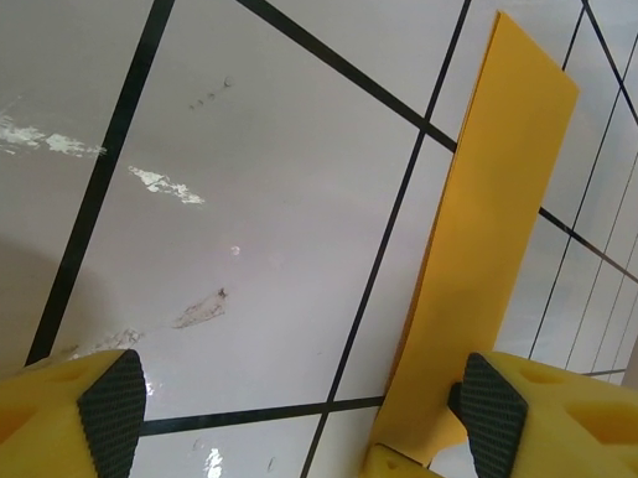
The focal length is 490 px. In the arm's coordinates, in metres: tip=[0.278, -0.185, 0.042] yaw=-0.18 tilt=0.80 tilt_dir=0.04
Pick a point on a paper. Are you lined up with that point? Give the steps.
Paper: pixel (497, 254)
Going straight down, the gripper lands at: (201, 307)
Gap right in the image ≈ 0.160 m
Gap up in the image ≈ -0.036 m (measured in the arm's xy plane; from this camera angle, the point appears above the landing spot)
Image right, in the arm's axes = (cos(yaw), sin(yaw)) = (cos(-0.18), sin(-0.18)) = (0.984, -0.179)
Image up, in the arm's axes = (-sin(yaw), cos(yaw)) = (0.179, 0.984)
Move = gap right * image right + gap up * image up = 0.160 * (0.984, -0.179) + (-0.036) * (0.179, 0.984) = (0.151, -0.064) m
Goal = tip + move = (0.278, -0.185) + (0.151, -0.064) = (0.429, -0.249) m
Length of the move = sqrt(0.151^2 + (-0.064)^2) = 0.164 m
Lined up (within 0.02 m)? 0.164 >= 0.02, so no
